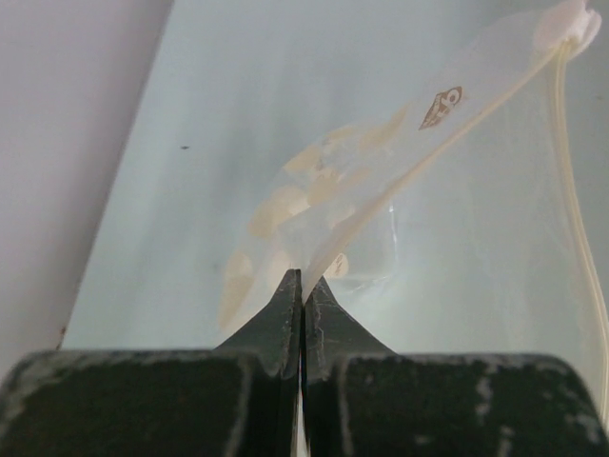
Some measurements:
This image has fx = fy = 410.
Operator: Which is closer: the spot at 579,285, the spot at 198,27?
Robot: spot at 579,285
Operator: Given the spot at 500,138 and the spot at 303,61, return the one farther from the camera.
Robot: spot at 303,61
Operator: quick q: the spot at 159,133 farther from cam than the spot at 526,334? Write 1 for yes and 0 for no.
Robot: 1
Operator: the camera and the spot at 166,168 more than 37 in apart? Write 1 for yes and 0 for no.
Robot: 0
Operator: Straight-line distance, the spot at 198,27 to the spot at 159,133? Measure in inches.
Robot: 6.3
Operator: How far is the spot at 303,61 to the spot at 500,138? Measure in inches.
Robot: 9.4
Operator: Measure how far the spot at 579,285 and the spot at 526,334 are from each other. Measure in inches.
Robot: 2.4
